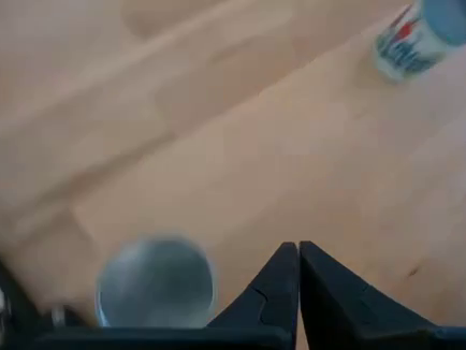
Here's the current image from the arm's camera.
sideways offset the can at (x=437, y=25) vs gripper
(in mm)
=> Right by 149 millimeters.
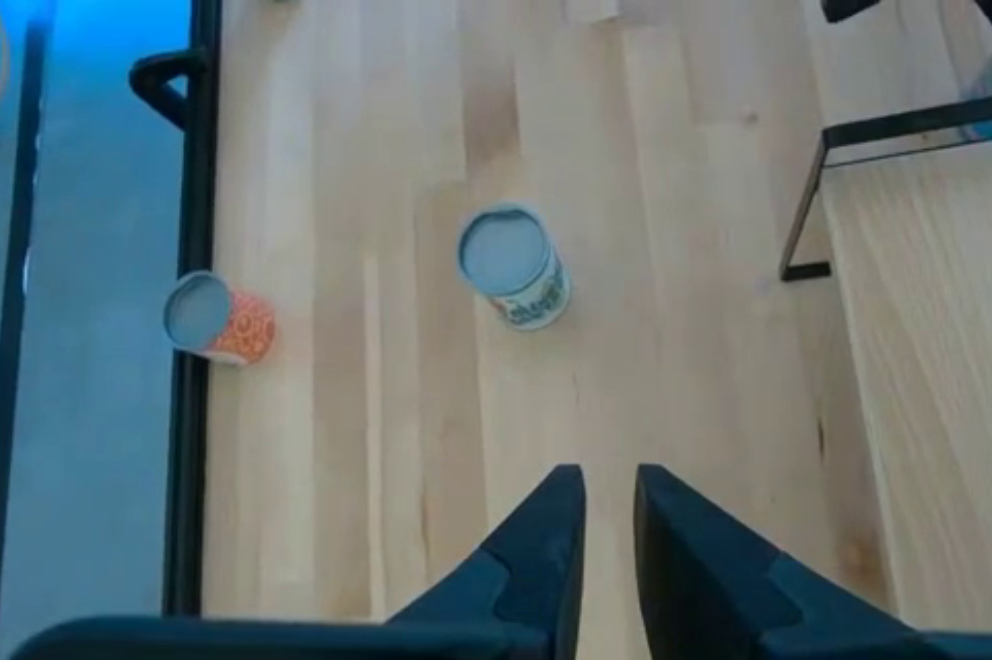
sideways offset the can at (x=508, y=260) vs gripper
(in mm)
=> Left by 35 millimeters.
